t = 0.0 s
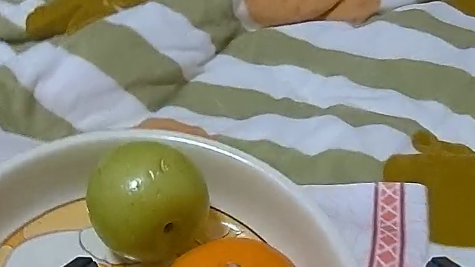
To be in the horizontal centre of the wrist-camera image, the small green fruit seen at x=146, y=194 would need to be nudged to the right.
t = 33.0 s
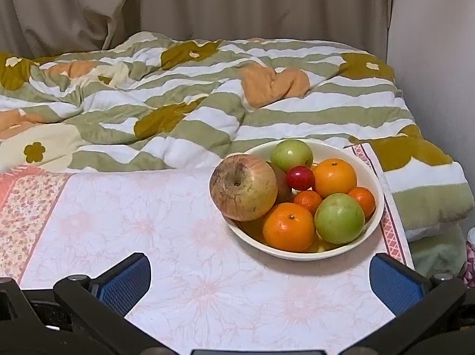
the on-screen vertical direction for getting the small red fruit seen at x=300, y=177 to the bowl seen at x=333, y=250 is down
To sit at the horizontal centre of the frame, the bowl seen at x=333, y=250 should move left.
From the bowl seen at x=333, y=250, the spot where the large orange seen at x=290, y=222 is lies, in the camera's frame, 46 mm left, 29 mm up and 7 mm forward.
